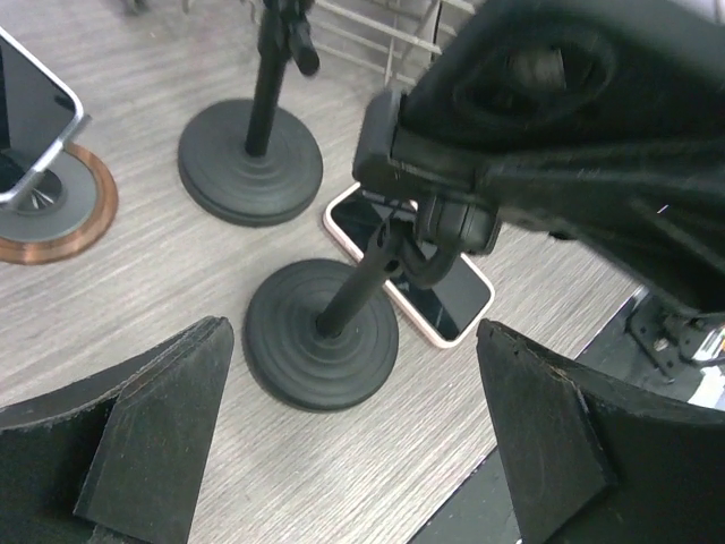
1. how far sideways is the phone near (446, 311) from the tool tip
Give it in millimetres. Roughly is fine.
71 mm right.
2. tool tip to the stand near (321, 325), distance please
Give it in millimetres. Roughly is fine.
158 mm.
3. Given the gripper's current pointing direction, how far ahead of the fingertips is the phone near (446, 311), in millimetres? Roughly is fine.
125 mm.
